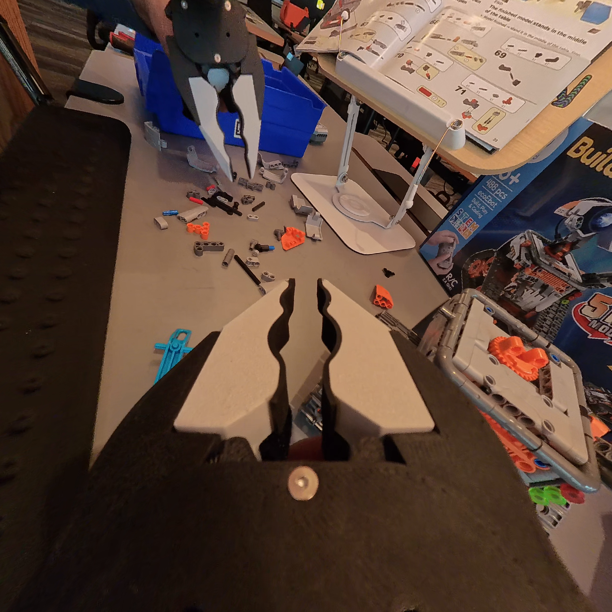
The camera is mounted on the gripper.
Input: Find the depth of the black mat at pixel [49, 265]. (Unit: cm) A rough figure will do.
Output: 19 centimetres
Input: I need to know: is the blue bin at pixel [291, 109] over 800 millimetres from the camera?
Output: No
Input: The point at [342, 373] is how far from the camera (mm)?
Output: 78 millimetres
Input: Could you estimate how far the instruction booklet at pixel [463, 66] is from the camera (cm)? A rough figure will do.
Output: 30 centimetres
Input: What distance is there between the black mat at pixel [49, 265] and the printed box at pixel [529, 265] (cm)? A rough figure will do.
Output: 47 centimetres
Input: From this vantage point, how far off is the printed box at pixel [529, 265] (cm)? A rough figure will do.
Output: 30 centimetres
